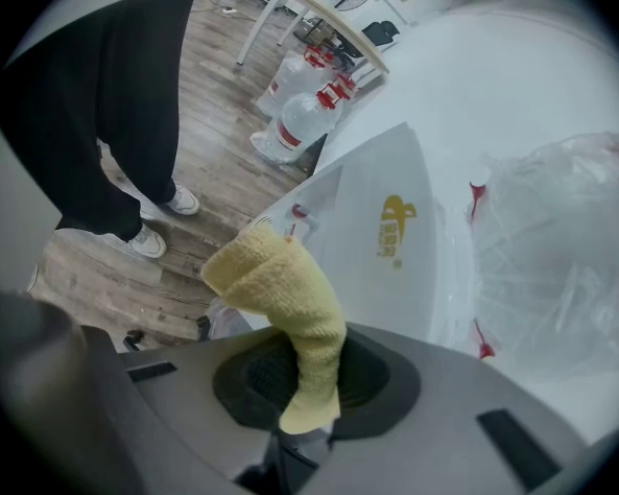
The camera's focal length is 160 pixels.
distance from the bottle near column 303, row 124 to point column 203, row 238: 737 mm
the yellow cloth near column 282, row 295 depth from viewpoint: 73 mm
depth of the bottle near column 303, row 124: 673 mm
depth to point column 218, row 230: 721 mm
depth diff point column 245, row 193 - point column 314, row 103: 222 mm
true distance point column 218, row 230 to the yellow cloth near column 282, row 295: 786 mm
